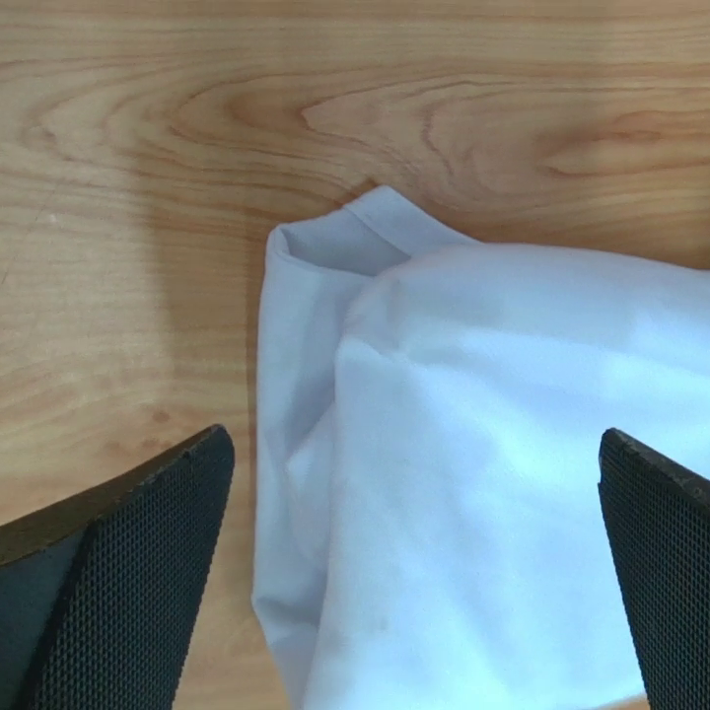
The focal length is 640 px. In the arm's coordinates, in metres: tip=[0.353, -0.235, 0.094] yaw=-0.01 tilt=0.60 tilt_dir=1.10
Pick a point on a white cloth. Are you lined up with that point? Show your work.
White cloth: at (459, 351)
Spot straight below the gripper: (366, 368)
Error right in the image ≈ 0.028 m
Error up in the image ≈ 0.005 m
Image right, in the arm's axes = (cos(yaw), sin(yaw)) = (cos(-0.01), sin(-0.01)) = (1.000, -0.010)
Image up, in the arm's axes = (-sin(yaw), cos(yaw)) = (0.010, 1.000)
Move = error right · image right + error up · image up = 0.028 · (1.000, -0.010) + 0.005 · (0.010, 1.000) = (0.028, 0.005) m
Target = tip + move = (0.353, -0.235) + (0.028, 0.005) = (0.381, -0.230) m
Distance to move = √(0.028² + 0.005²) = 0.028 m
Lined up (within 0.02 m)? 0.028 ≥ 0.02, so no
